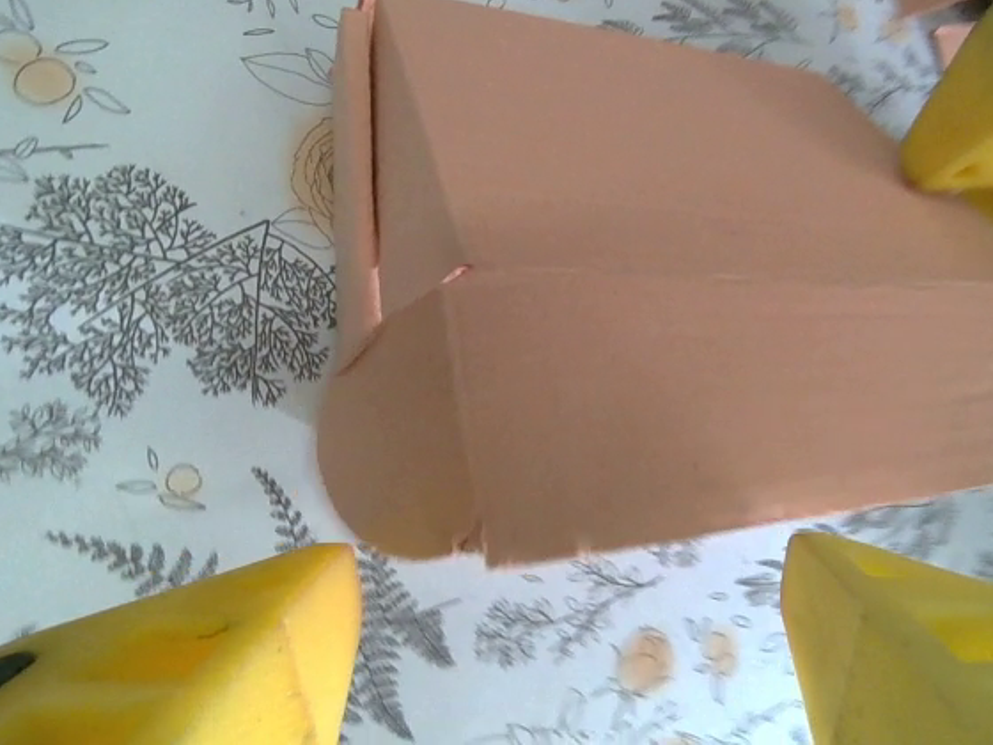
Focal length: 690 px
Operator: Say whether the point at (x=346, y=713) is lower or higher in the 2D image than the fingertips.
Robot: Lower.
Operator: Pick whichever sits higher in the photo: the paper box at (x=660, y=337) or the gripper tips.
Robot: The paper box at (x=660, y=337).
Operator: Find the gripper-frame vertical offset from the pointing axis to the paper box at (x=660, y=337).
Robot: Up 1.0 inches.
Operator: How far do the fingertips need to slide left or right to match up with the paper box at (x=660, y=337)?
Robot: Right 0.5 inches.
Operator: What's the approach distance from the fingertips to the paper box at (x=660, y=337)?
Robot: 0.9 inches.
